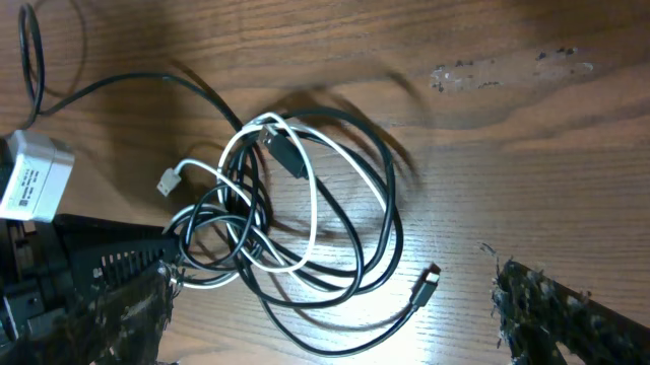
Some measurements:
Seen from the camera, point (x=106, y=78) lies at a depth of 10.9in.
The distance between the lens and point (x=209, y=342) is 12.3in.
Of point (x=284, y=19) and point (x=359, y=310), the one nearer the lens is point (x=284, y=19).
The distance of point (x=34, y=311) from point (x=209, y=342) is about 6.7in.
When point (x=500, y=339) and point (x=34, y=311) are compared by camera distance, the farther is point (x=500, y=339).
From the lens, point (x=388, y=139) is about 8.5in away.
